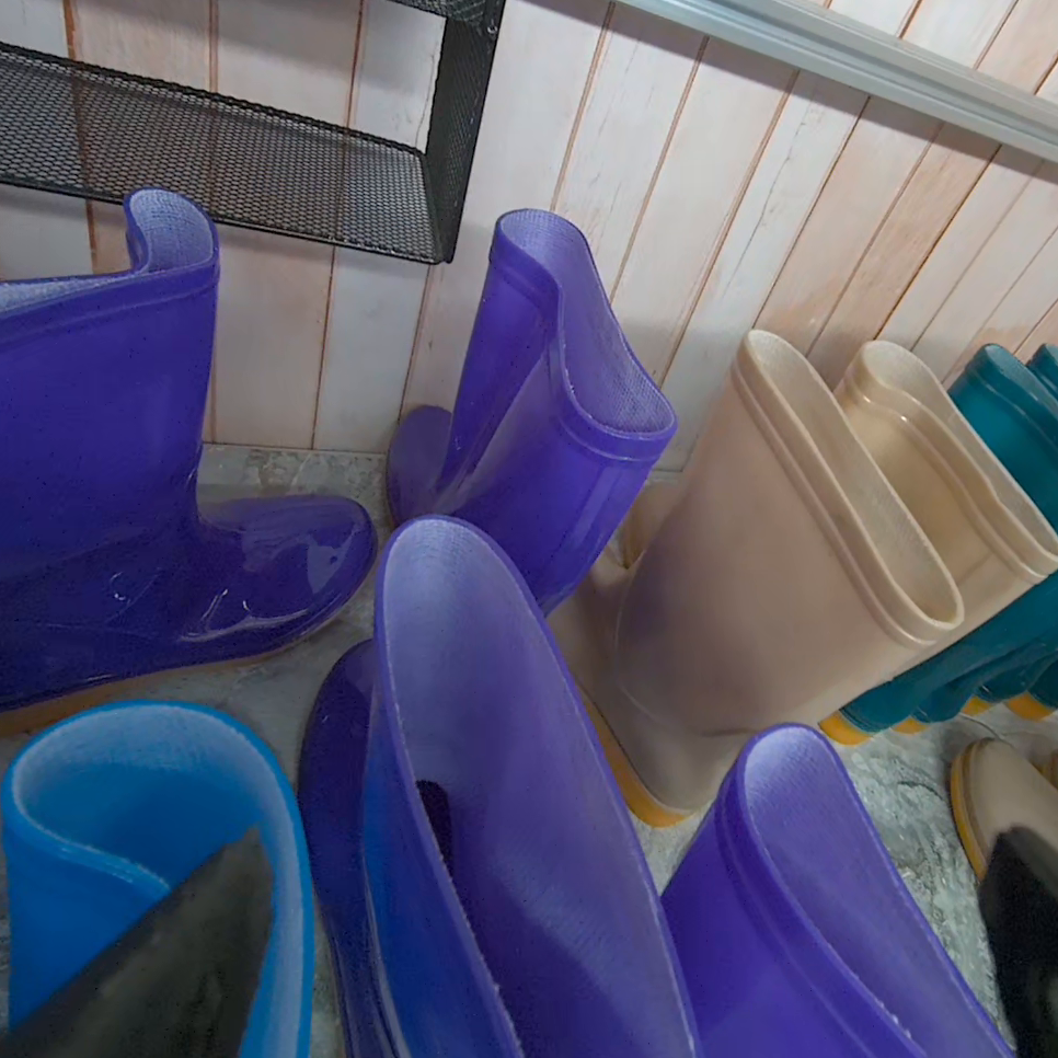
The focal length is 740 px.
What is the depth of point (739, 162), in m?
0.537
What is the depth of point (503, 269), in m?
0.366
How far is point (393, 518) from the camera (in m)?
0.543
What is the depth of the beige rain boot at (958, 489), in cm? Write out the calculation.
Physical span ≈ 14.3 cm
Opposite edges: (887, 342), (1012, 600)
Span in the image = √((1012 - 887)² + (600 - 342)²) = 287 px
Depth = focal length · physical span / span in the image = 740 · 14.3 / 287 = 36.9 cm
